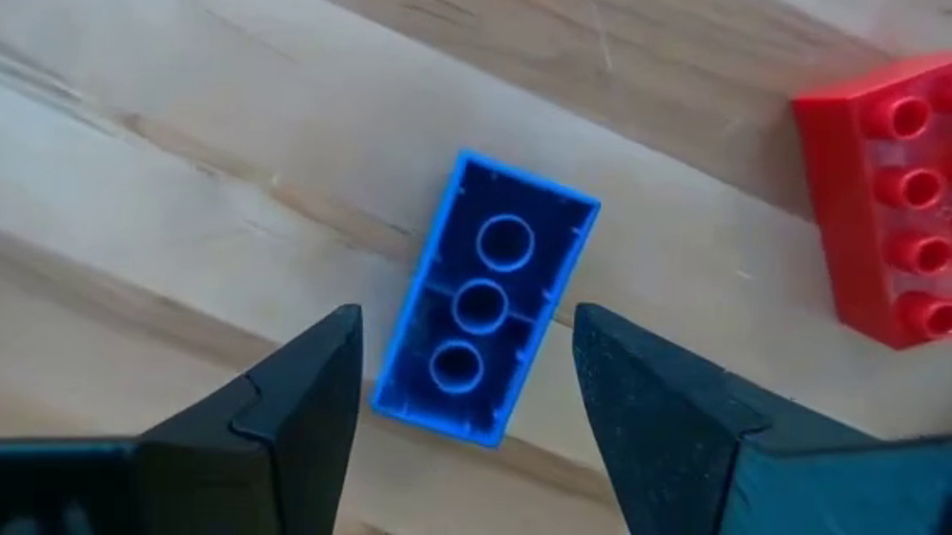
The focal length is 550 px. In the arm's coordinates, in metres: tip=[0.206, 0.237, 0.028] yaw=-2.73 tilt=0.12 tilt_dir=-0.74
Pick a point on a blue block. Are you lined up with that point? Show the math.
Blue block: at (515, 221)
Where the gripper would land: (471, 294)
Gap right in the image ≈ 0.009 m
Gap up in the image ≈ 0.017 m
Image right, in the arm's axes = (cos(yaw), sin(yaw)) = (cos(-2.73), sin(-2.73)) = (-0.916, -0.400)
Image up, in the arm's axes = (-sin(yaw), cos(yaw)) = (0.400, -0.916)
Move = gap right × image right + gap up × image up = 0.009 × (-0.916, -0.400) + 0.017 × (0.400, -0.916) = (-0.001, -0.019) m
Goal = tip + move = (0.206, 0.237) + (-0.001, -0.019) = (0.205, 0.218) m
Length of the move = √((-0.001)² + (-0.019)²) = 0.019 m
Lined up (within 0.02 m)? 0.019 < 0.02, so yes
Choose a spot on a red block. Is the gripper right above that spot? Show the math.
Red block: at (875, 120)
Where the gripper would land: (471, 294)
Gap right in the image ≈ 0.085 m
Gap up in the image ≈ 0.040 m
Image right, in the arm's axes = (cos(yaw), sin(yaw)) = (cos(-2.73), sin(-2.73)) = (-0.916, -0.400)
Image up, in the arm's axes = (-sin(yaw), cos(yaw)) = (0.400, -0.916)
Move = gap right × image right + gap up × image up = 0.085 × (-0.916, -0.400) + 0.040 × (0.400, -0.916) = (-0.062, -0.071) m
Goal = tip + move = (0.206, 0.237) + (-0.062, -0.071) = (0.144, 0.166) m
Length of the move = √((-0.062)² + (-0.071)²) = 0.094 m
Lined up (within 0.02 m)? 0.094 ≥ 0.02, so no
